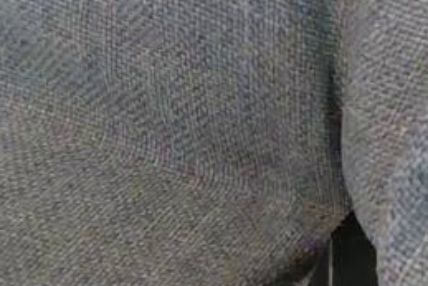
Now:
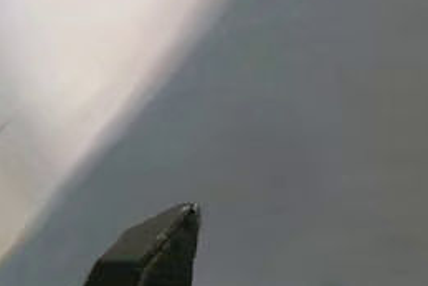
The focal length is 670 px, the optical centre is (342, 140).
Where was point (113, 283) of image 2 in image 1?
on the gripper
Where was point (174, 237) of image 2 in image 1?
on the gripper
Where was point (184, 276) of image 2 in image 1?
on the gripper
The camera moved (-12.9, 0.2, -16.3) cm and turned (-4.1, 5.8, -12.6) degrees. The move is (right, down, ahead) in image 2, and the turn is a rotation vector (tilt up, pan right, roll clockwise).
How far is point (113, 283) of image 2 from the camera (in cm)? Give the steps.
Match in image 1: it moves with the camera, so can't triangulate
Estimated depth: about 8.1 cm
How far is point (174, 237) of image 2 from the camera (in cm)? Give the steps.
Match in image 1: it moves with the camera, so can't triangulate
Estimated depth: about 9.7 cm
